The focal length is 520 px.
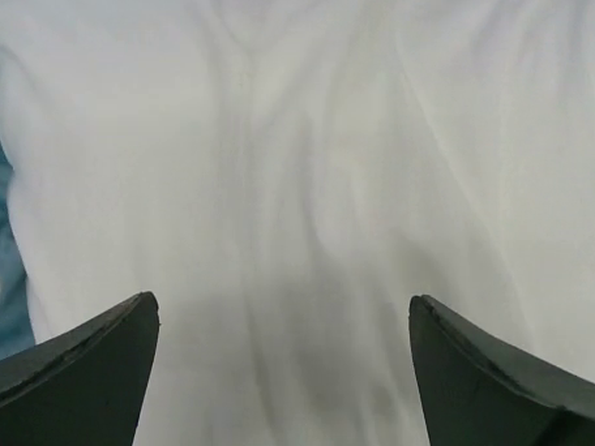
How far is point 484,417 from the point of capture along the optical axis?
0.09 metres

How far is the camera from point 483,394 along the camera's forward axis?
88 mm

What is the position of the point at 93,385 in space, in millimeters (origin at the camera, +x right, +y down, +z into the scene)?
(-42, 33, 103)

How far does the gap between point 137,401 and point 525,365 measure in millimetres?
92

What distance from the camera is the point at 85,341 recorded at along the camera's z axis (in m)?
0.10

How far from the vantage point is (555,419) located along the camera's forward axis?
0.207 feet

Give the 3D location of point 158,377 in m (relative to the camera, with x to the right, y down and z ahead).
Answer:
(-0.059, 0.066, 0.215)

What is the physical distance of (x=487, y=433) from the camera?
0.09 metres

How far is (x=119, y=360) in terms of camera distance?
117 millimetres

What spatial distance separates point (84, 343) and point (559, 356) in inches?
7.09

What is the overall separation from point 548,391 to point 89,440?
86 mm

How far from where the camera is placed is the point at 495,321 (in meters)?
0.20

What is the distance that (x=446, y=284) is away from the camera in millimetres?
203
